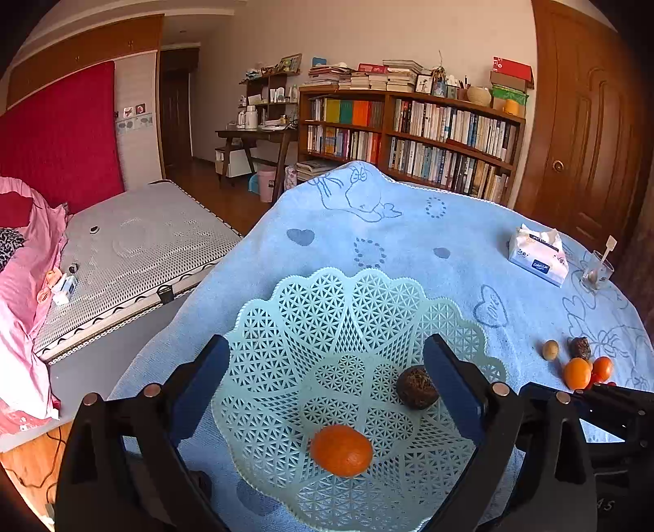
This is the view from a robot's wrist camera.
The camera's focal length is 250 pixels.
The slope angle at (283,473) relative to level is 61°.
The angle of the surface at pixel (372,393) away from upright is 84°.
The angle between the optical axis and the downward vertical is 52°.
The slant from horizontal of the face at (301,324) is 48°.
